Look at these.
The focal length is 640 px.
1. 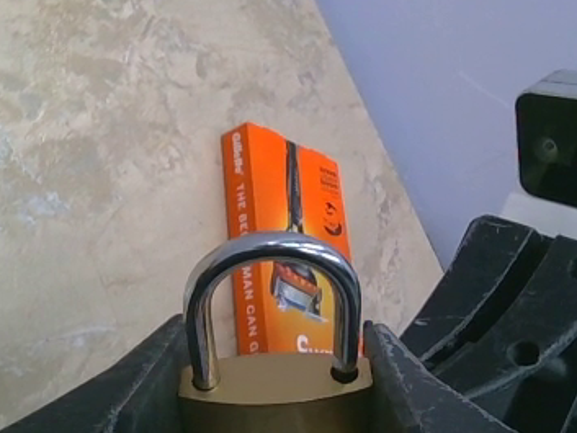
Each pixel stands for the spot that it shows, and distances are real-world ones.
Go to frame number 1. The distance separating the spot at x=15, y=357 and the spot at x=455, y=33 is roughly 47.6 centimetres.
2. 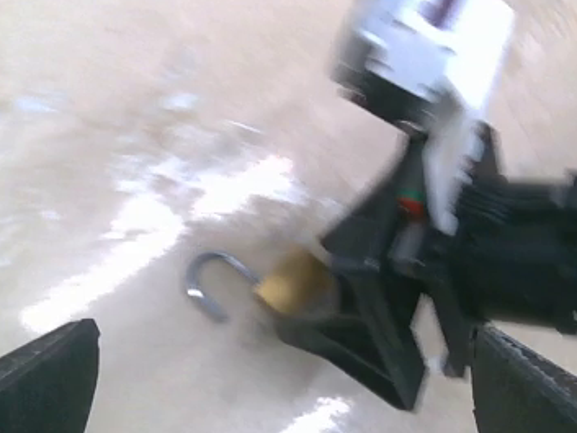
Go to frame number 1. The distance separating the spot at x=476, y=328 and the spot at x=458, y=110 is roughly 46.2 centimetres.
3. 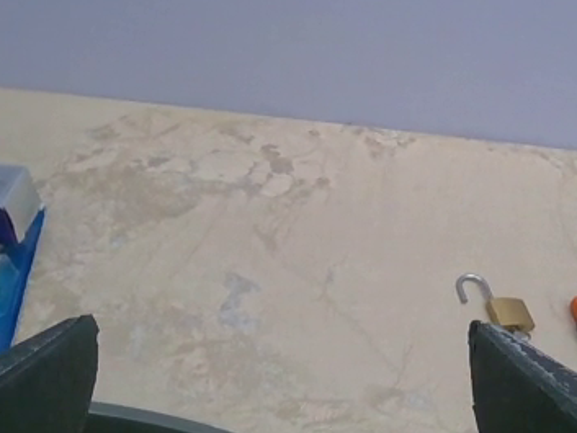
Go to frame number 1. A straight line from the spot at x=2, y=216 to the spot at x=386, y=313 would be 32.2 centimetres long.
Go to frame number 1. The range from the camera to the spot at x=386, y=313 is 52.4 centimetres.
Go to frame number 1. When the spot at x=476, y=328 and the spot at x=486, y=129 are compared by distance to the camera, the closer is the spot at x=476, y=328.
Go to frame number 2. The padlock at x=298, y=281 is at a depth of 34.0 centimetres.
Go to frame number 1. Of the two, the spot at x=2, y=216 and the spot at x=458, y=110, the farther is the spot at x=458, y=110.
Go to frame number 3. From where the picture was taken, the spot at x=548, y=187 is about 74.0 centimetres away.
